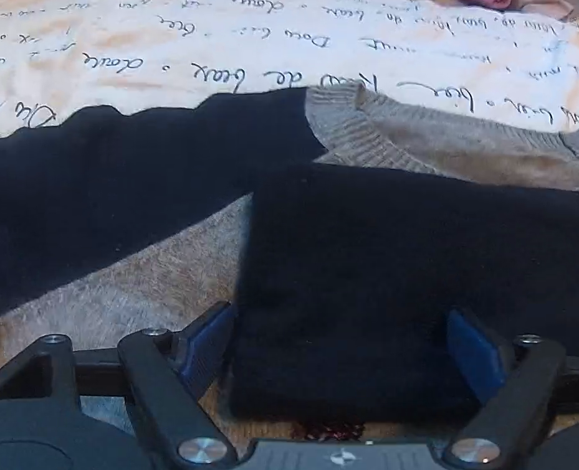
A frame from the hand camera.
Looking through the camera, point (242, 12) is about 34.6 cm away.
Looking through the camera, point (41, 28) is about 32.2 cm away.
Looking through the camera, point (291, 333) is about 14.0 cm away.
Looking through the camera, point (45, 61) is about 27.3 cm away.
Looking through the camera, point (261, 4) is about 35.9 cm away.
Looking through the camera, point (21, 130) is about 21.3 cm away.
